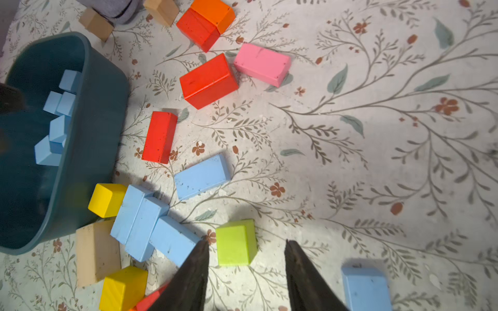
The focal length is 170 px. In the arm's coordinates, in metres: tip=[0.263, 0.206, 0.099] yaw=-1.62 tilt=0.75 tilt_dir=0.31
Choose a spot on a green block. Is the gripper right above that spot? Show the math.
Green block: at (236, 234)
Spot straight below the gripper: (274, 226)
Offset right in the image ~ -0.029 m
Offset up in the image ~ -0.003 m
Image right, in the arm's axes = (cos(yaw), sin(yaw)) = (cos(-1.62), sin(-1.62)) = (-0.049, -0.999)
Image up, in the arm's axes = (-sin(yaw), cos(yaw)) = (0.999, -0.049)
Move = offset right * image right + offset up * image up = -0.029 * (-0.049, -0.999) + (-0.003) * (0.999, -0.049) = (-0.002, 0.029) m
New position = tip + move = (0.263, 0.206) + (-0.002, 0.029) = (0.261, 0.235) m
Length of the move = sqrt((-0.002)**2 + 0.029**2) = 0.029 m
Lined up (within 0.02 m)? 0.029 >= 0.02, so no
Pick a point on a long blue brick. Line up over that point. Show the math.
Long blue brick: at (153, 209)
Spot straight below the gripper: (274, 226)
Offset right in the image ~ -0.137 m
Offset up in the image ~ 0.013 m
Image right, in the arm's axes = (cos(yaw), sin(yaw)) = (cos(-1.62), sin(-1.62)) = (-0.049, -0.999)
Image up, in the arm's axes = (-sin(yaw), cos(yaw)) = (0.999, -0.049)
Move = offset right * image right + offset up * image up = -0.137 * (-0.049, -0.999) + 0.013 * (0.999, -0.049) = (0.020, 0.136) m
New position = tip + move = (0.263, 0.206) + (0.020, 0.136) = (0.283, 0.342) m
Length of the move = sqrt(0.020**2 + 0.136**2) = 0.137 m
Lined up before the move (within 0.02 m)? 0.137 >= 0.02, so no
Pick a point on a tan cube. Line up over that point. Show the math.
Tan cube: at (97, 247)
Spot straight below the gripper: (274, 226)
Offset right in the image ~ -0.200 m
Offset up in the image ~ -0.028 m
Image right, in the arm's axes = (cos(yaw), sin(yaw)) = (cos(-1.62), sin(-1.62)) = (-0.049, -0.999)
Image up, in the arm's axes = (-sin(yaw), cos(yaw)) = (0.999, -0.049)
Move = offset right * image right + offset up * image up = -0.200 * (-0.049, -0.999) + (-0.028) * (0.999, -0.049) = (-0.018, 0.201) m
New position = tip + move = (0.263, 0.206) + (-0.018, 0.201) = (0.245, 0.407) m
Length of the move = sqrt((-0.018)**2 + 0.201**2) = 0.202 m
Lined up before the move (within 0.02 m)? 0.202 >= 0.02, so no
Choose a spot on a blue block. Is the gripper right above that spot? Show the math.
Blue block: at (208, 174)
Spot straight below the gripper: (274, 226)
Offset right in the image ~ -0.068 m
Offset up in the image ~ 0.050 m
Image right, in the arm's axes = (cos(yaw), sin(yaw)) = (cos(-1.62), sin(-1.62)) = (-0.049, -0.999)
Image up, in the arm's axes = (-sin(yaw), cos(yaw)) = (0.999, -0.049)
Move = offset right * image right + offset up * image up = -0.068 * (-0.049, -0.999) + 0.050 * (0.999, -0.049) = (0.053, 0.065) m
New position = tip + move = (0.263, 0.206) + (0.053, 0.065) = (0.316, 0.271) m
Length of the move = sqrt(0.053**2 + 0.065**2) = 0.084 m
Lined up (within 0.02 m)? 0.084 >= 0.02, so no
